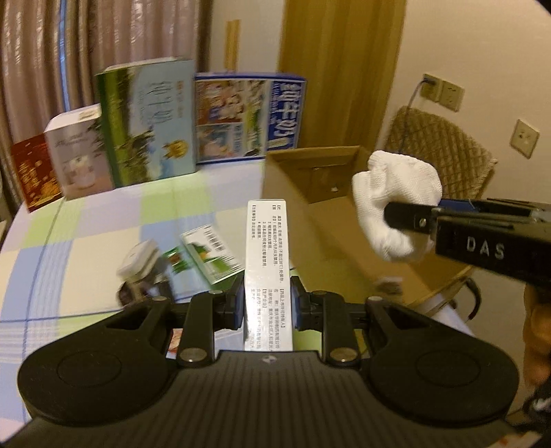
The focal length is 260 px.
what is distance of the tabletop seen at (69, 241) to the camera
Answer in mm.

389 mm.

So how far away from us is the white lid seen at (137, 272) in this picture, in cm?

31.8 cm.

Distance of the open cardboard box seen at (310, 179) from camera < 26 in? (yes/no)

Yes.

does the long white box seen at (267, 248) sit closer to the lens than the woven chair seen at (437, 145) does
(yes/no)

Yes.

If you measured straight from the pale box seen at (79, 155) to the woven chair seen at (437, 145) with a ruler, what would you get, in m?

1.011 m.

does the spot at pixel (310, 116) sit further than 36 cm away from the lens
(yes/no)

Yes.

